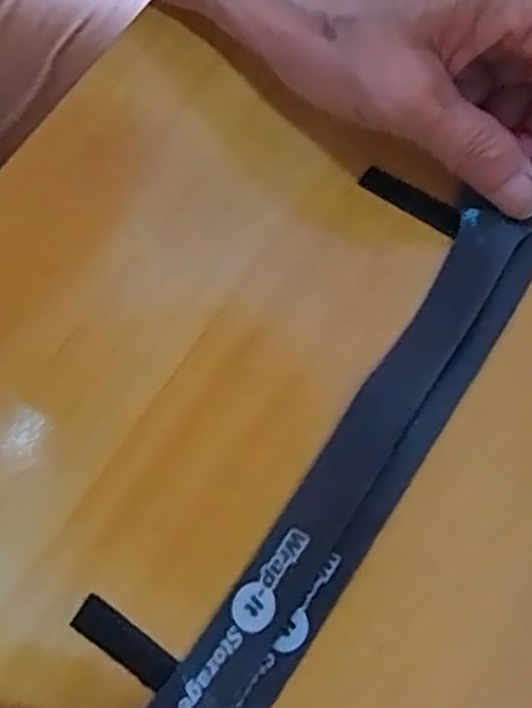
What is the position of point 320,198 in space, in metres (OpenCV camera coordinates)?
(0.019, -0.053, 0.254)

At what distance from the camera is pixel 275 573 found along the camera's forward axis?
0.215m

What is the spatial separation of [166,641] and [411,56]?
0.176 meters

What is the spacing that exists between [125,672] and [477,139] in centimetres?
18.2

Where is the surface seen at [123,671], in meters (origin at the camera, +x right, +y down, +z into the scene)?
(-0.040, 0.088, 0.217)

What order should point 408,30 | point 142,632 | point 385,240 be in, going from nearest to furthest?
point 408,30
point 142,632
point 385,240

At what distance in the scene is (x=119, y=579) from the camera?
0.223 m

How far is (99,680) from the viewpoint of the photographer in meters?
0.217

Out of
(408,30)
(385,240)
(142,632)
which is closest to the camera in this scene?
(408,30)

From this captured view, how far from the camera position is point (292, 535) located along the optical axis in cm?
21.7

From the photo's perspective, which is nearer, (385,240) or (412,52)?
(412,52)

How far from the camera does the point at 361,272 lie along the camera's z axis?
24.7cm

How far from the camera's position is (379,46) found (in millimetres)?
198

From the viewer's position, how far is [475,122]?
0.700ft

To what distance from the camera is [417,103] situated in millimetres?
201

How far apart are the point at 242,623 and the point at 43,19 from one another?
0.357 m

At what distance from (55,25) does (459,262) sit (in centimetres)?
30.2

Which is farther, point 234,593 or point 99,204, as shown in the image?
point 99,204

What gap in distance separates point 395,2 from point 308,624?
0.565 ft

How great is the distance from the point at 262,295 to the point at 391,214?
0.166ft

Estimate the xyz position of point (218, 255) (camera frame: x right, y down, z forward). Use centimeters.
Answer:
(-1.6, -3.4, 25.5)

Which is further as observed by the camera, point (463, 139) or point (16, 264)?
point (16, 264)

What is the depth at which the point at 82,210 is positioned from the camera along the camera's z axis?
0.851ft
